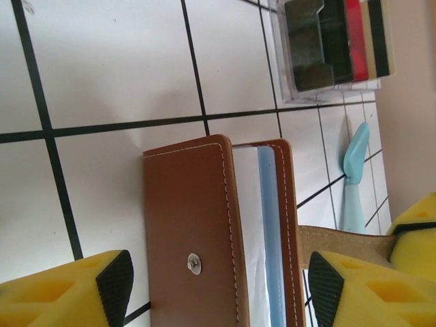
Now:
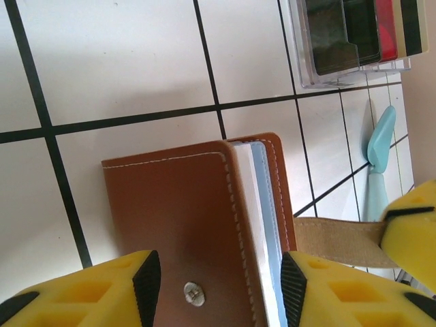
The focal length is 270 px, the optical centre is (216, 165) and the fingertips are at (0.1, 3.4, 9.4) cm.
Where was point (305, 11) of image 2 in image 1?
[286, 33]
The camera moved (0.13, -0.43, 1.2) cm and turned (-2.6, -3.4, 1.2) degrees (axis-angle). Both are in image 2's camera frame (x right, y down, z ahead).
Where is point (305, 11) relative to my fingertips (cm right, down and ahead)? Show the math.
Same point in image 1: (286, 33)
Lens distortion: small
Without the rotation = (286, 33) rotated by (2.6, 3.4, -1.2) degrees = (302, 13)
Shift in x = 302 - 305 = -3 px, too small to triangulate
Depth ~ 24.8 cm
Right of the camera ~ 8.2 cm
Down from the camera ~ -14.3 cm
From the fingertips = (right, down, depth) - fingertips = (8.2, -14.3, 24.8) - (0.1, 3.4, 9.4) = (8.1, -17.7, 15.4) cm
Is that point where the fingertips would close? no
